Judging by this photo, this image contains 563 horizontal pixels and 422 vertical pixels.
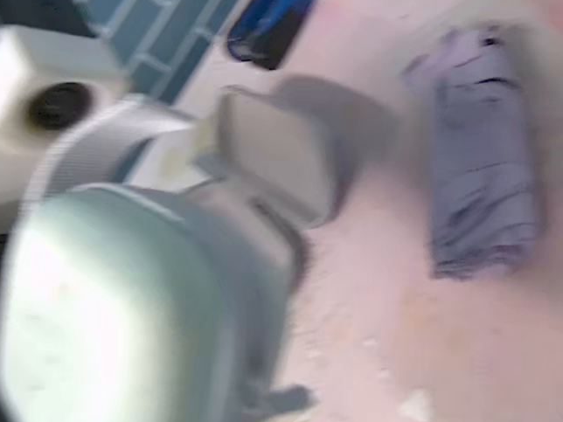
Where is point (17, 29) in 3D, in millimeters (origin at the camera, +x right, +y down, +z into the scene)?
(-72, -50, 184)

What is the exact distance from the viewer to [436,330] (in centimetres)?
35.7

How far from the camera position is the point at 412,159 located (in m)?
0.42

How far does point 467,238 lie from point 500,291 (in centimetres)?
3.7

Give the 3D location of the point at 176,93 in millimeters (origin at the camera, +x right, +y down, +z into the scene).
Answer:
(-125, -143, 787)

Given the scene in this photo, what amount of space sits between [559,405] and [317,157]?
247 mm

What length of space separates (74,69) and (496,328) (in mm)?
251

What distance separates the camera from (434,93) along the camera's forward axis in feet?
1.30

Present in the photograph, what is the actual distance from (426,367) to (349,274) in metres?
0.09

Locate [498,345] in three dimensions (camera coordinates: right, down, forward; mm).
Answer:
(123, 70, 324)

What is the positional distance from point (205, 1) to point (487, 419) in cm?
59.7

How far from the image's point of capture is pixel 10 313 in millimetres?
175

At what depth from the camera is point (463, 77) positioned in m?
0.37

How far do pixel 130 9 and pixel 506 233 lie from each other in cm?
55.4

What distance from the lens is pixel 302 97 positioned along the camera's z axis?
0.54 metres

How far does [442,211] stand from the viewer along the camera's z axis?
33.9 centimetres

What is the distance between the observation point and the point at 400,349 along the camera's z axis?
0.37 metres

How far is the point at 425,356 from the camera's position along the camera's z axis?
357mm
